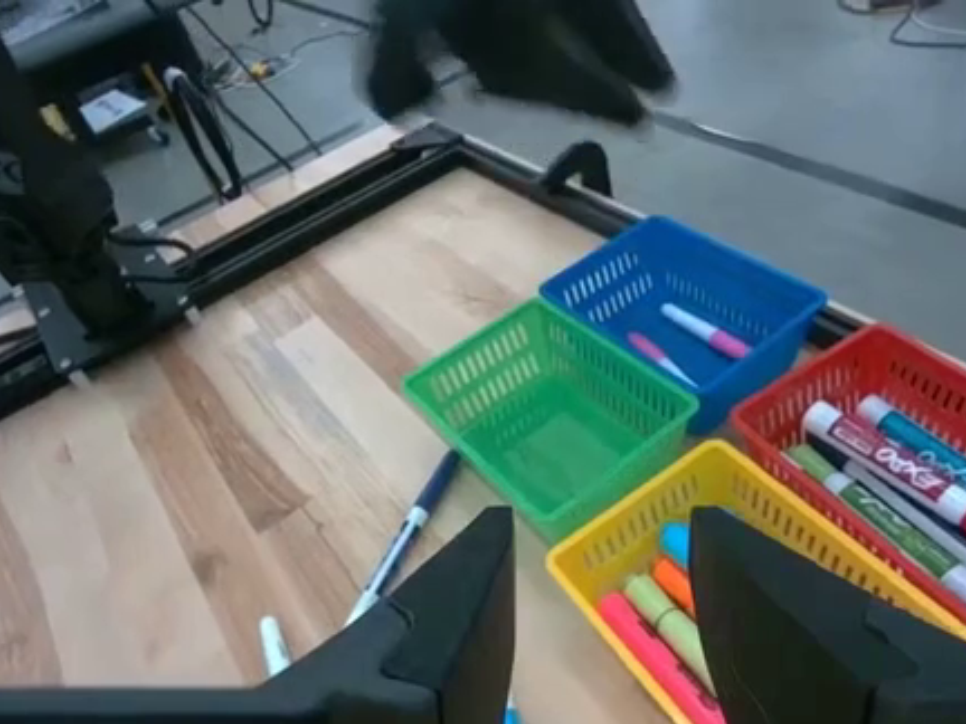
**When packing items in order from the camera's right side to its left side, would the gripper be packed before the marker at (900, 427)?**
no

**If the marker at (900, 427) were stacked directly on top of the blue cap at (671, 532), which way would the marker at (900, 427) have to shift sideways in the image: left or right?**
left

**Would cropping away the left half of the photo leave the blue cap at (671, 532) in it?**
yes

